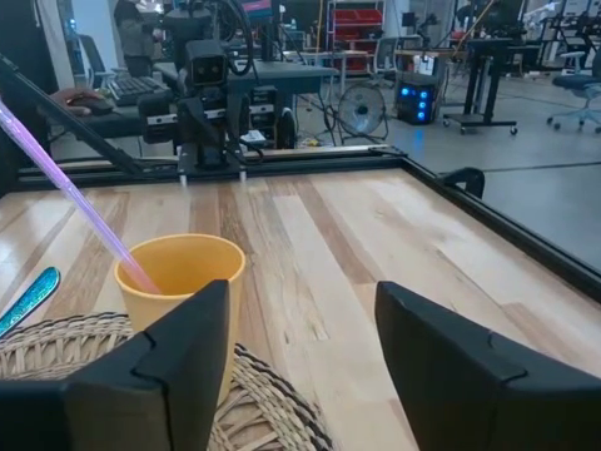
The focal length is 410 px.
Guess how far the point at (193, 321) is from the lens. 8cm.
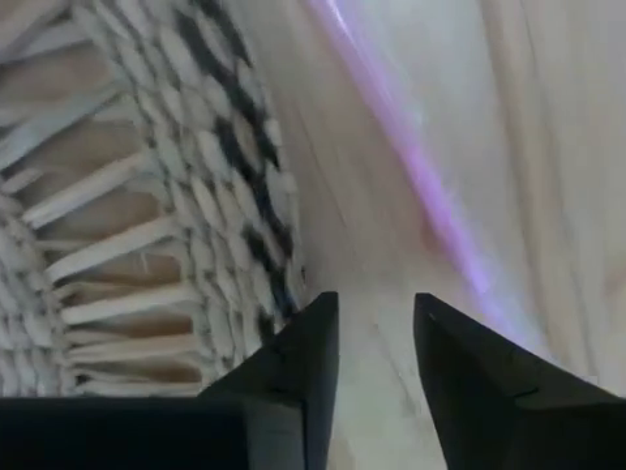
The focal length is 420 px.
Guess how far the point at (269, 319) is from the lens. 11cm.
